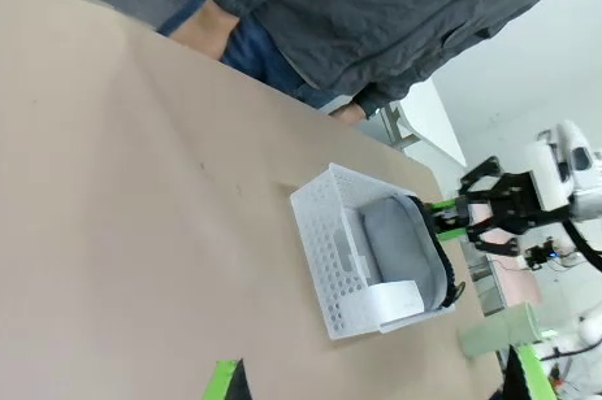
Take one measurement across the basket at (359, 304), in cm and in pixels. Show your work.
True size ≈ 21.5 cm
Opposite edges: (340, 166), (393, 329)
Size in the image = sqrt((393 - 340)^2 + (329 - 166)^2) = 171 px
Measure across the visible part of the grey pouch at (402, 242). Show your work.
True size ≈ 18.8 cm
Opposite edges: (381, 199), (435, 308)
Size in the image = sqrt((435 - 381)^2 + (308 - 199)^2) = 122 px
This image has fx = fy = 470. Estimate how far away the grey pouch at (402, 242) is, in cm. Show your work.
Depth = focal length * true size / size in the image = 470 * 18.8 / 122 = 72.4 cm
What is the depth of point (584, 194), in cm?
51.6
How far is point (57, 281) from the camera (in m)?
0.297
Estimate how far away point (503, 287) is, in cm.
202.6
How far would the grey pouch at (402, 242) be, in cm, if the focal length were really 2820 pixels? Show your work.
Depth = focal length * true size / size in the image = 2820 * 18.8 / 122 = 434.6 cm
